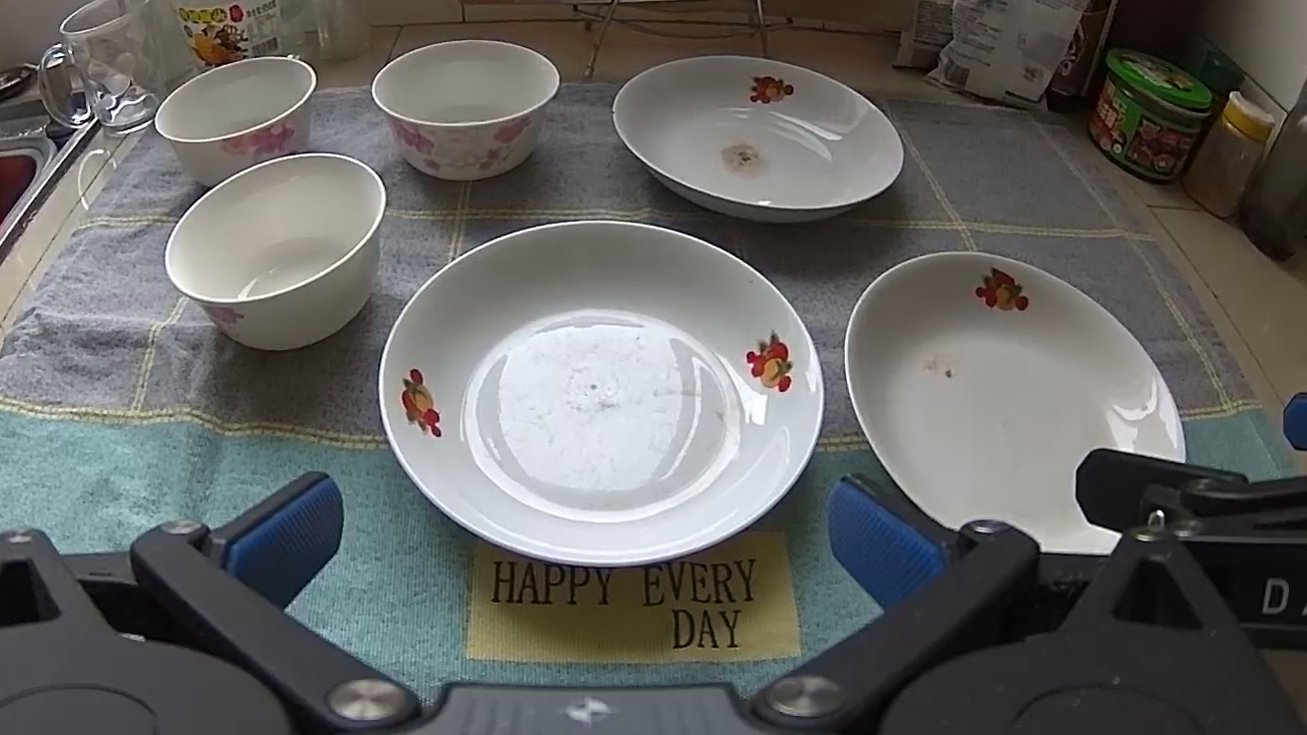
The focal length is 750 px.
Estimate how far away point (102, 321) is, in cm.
33.6
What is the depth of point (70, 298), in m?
0.35
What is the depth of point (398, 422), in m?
0.28
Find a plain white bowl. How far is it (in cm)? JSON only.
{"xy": [275, 251], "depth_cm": 36.6}
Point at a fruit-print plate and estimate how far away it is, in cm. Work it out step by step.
Location: (592, 391)
Edge pixels: (380, 393), (822, 393)
Span in pixels = 822 - 380 = 442 px
Physical span ≈ 17.6 cm
Distance from the camera = focal length * physical span / span in pixels = 750 * 17.6 / 442 = 29.9 cm
